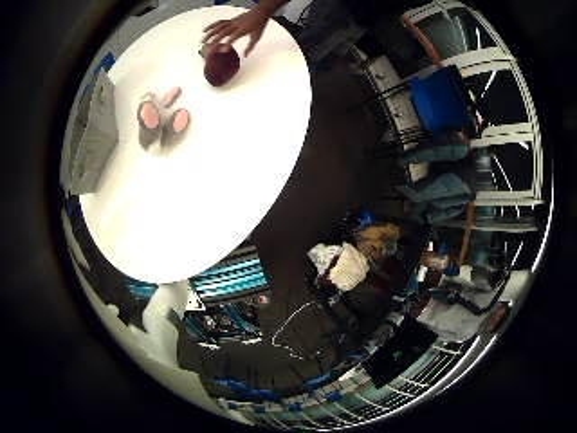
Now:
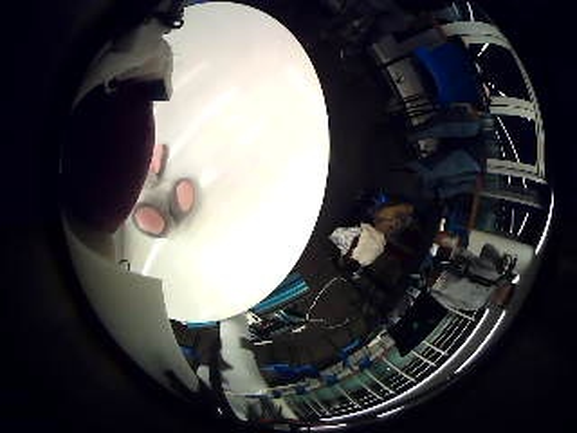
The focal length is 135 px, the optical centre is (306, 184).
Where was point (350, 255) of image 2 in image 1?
[327, 276]
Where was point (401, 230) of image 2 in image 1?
[385, 257]
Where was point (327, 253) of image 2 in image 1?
[303, 272]
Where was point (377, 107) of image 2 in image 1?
[372, 136]
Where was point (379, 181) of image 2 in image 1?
[367, 206]
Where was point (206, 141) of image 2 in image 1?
[211, 92]
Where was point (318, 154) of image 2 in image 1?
[296, 124]
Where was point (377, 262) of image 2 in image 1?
[357, 291]
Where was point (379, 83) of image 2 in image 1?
[377, 115]
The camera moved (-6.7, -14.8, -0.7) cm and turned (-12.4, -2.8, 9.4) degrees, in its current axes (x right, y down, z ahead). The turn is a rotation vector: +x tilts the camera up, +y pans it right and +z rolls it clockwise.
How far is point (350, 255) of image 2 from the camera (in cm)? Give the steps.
Same point in image 1: (327, 276)
Lens distortion: too large to triangulate
Estimated depth ≈ 101.6 cm
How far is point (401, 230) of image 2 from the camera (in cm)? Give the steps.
Same point in image 1: (385, 257)
Lens distortion: too large to triangulate
Estimated depth ≈ 117.1 cm
